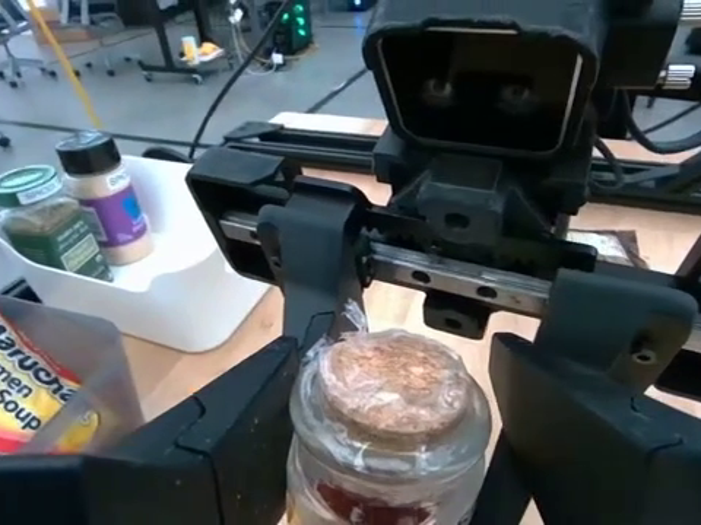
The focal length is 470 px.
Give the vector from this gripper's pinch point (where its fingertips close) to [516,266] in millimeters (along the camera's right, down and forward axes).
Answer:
(36, -19, 20)

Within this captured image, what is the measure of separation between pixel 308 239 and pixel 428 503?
7.7 cm

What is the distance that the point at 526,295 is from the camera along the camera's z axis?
0.13 meters

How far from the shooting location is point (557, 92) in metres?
0.11

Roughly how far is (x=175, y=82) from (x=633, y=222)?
3.27m

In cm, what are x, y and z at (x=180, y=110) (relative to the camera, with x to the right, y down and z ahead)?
(-99.6, -89.4, 276.4)

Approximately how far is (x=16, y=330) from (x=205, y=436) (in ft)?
0.84

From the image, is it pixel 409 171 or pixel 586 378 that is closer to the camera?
pixel 586 378

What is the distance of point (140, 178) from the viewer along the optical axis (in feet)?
1.36

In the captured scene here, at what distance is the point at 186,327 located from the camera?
30.0 centimetres

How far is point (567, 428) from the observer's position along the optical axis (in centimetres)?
7.5

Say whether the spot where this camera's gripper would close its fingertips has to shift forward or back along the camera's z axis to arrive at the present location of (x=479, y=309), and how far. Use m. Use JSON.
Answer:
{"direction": "forward", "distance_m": 0.034}

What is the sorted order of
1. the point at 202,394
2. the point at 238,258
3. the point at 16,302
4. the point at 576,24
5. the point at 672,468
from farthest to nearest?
the point at 16,302 → the point at 238,258 → the point at 576,24 → the point at 202,394 → the point at 672,468

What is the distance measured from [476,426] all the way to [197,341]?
0.25 m

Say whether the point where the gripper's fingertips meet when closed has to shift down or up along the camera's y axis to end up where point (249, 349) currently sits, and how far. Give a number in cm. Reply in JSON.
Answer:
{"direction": "down", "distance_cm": 3.6}

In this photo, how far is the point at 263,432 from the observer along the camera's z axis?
0.08 metres

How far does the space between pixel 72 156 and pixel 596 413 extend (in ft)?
1.32

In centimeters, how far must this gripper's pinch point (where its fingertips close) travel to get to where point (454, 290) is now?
3.6

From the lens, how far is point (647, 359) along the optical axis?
0.11 metres

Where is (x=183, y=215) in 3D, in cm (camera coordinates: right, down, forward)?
(-14.9, -4.2, 42.1)

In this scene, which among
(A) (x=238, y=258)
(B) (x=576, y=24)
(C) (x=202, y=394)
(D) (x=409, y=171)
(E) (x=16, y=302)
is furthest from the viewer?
(E) (x=16, y=302)

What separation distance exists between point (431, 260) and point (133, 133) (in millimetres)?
2764

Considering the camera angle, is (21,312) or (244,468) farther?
(21,312)

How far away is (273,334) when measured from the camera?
315 mm

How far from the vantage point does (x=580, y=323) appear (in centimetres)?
10.9

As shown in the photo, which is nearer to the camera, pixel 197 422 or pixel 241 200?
pixel 197 422

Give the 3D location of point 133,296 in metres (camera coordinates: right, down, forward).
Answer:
(-0.135, 0.021, 0.293)
